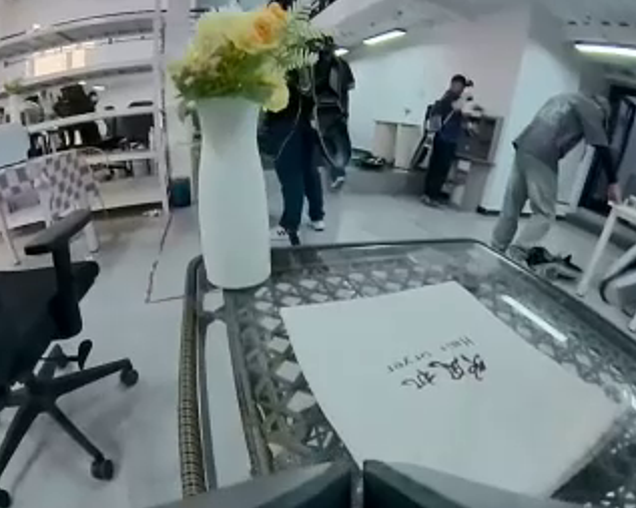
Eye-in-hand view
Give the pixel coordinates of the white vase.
(233, 199)
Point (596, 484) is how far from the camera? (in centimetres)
around 14.5cm
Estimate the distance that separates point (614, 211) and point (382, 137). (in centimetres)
around 412.5cm
